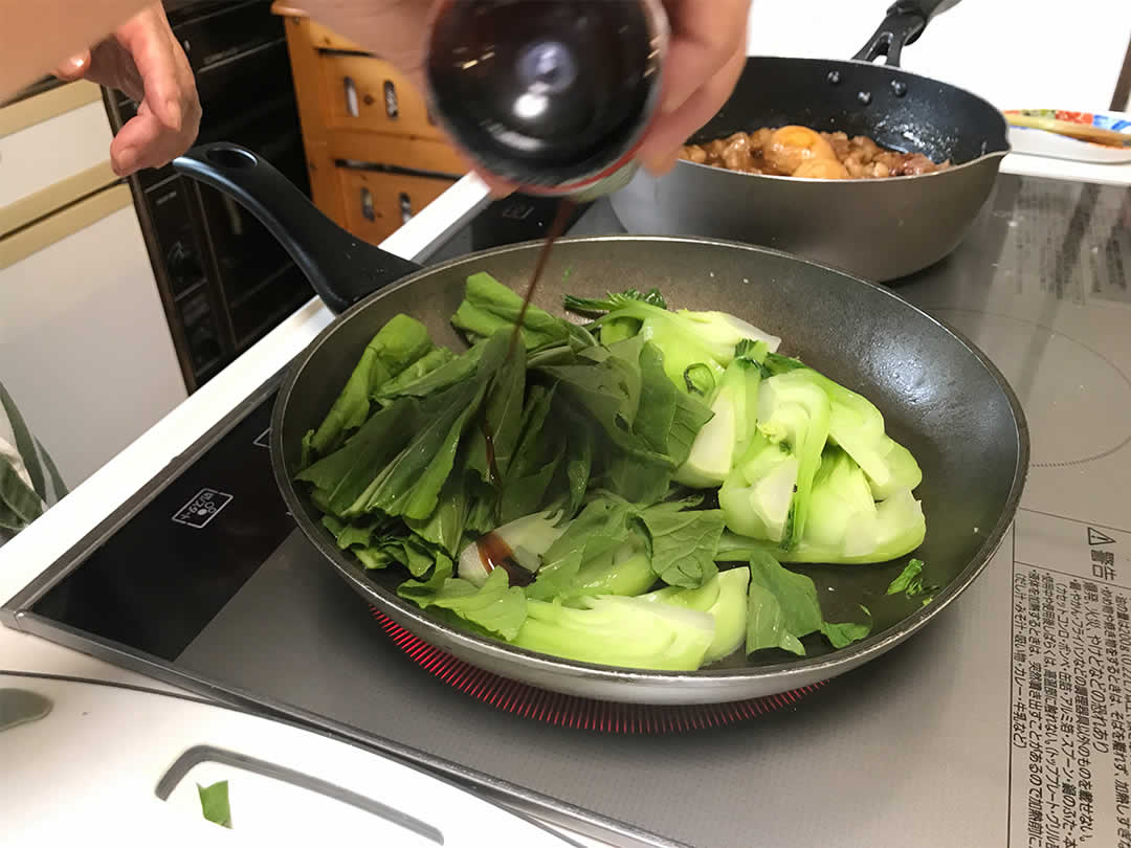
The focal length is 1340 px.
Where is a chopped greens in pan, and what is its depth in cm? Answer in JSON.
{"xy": [610, 482], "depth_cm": 52.6}
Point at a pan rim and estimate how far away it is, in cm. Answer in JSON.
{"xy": [649, 675], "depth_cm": 40.6}
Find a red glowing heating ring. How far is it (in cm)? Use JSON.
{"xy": [577, 706], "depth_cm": 46.0}
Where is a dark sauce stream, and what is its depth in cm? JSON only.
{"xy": [517, 334], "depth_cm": 49.7}
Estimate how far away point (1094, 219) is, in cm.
79.0
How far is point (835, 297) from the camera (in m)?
0.609
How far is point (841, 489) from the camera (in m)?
0.523
